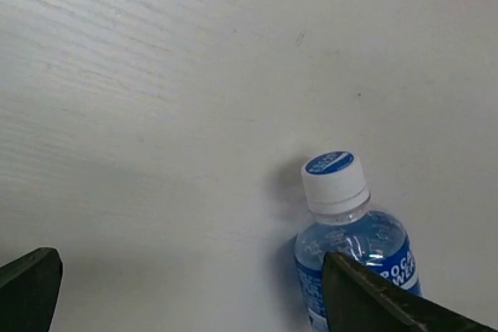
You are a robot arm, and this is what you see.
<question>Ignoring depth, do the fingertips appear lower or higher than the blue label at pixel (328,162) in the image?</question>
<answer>lower</answer>
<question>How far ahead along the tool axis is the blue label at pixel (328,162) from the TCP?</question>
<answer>roughly 8.4 cm</answer>
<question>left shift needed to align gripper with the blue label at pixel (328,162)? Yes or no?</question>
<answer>no</answer>
